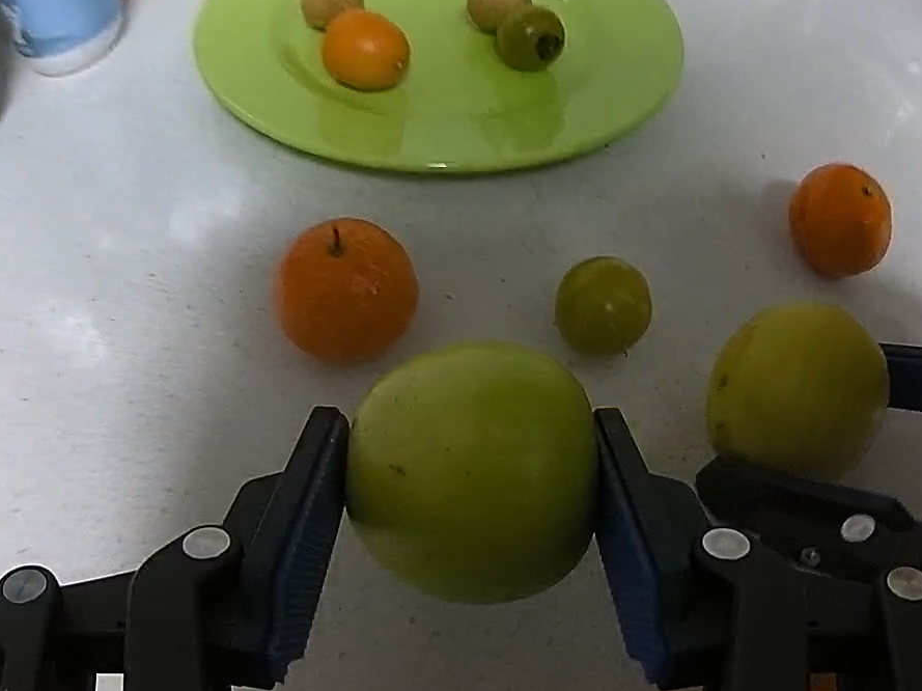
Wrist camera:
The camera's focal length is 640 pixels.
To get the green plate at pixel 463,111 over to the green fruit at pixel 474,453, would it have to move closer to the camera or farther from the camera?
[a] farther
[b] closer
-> [b] closer
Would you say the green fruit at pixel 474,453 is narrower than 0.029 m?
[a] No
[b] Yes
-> [a] No
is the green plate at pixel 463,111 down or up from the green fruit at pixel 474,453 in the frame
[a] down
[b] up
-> [b] up
